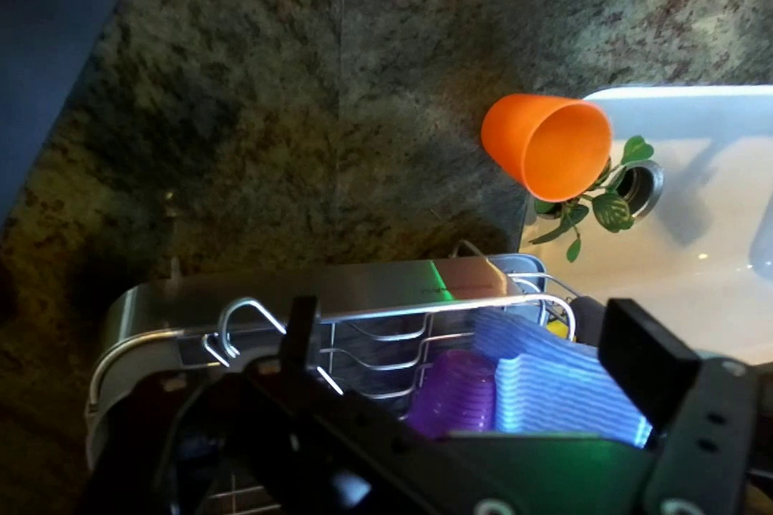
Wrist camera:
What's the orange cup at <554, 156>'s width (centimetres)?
about 9.6 centimetres
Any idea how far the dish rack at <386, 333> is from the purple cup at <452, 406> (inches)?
about 3.3 inches
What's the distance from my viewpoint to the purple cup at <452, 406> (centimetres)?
about 44.3 centimetres
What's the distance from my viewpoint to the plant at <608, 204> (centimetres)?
about 63.3 centimetres
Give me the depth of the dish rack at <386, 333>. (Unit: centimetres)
about 45.2 centimetres
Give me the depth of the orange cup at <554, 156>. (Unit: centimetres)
about 42.8 centimetres
